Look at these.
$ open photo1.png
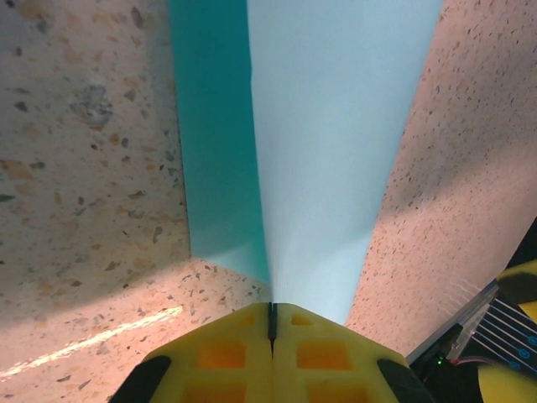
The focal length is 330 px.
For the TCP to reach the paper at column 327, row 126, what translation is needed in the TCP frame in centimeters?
right 2, up 5, forward 4
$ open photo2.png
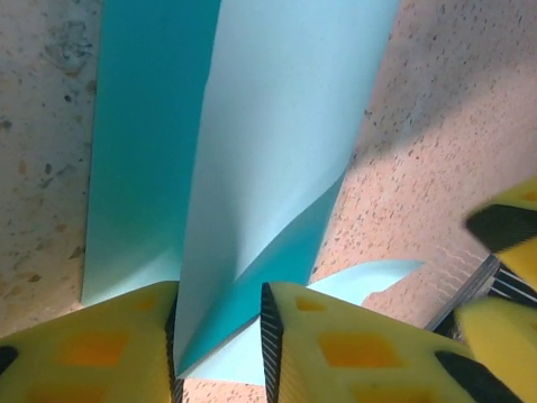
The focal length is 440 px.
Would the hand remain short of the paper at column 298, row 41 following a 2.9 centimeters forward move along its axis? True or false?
True
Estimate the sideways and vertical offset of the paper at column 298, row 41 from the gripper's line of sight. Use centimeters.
right 2, up 5
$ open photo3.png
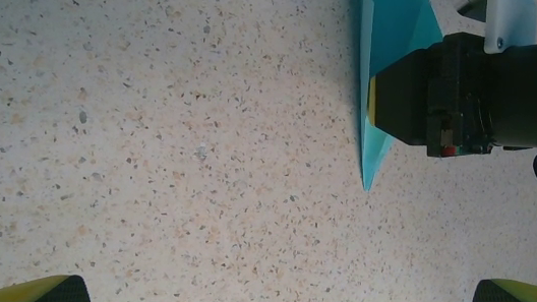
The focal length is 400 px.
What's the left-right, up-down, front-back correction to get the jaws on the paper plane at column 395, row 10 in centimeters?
right 9, up 3, forward 25
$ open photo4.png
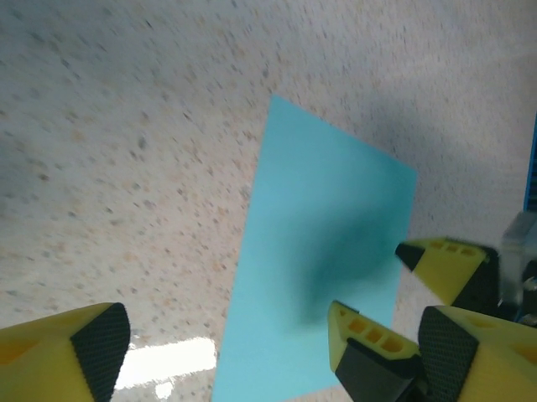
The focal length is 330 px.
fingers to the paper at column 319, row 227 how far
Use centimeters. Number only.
15
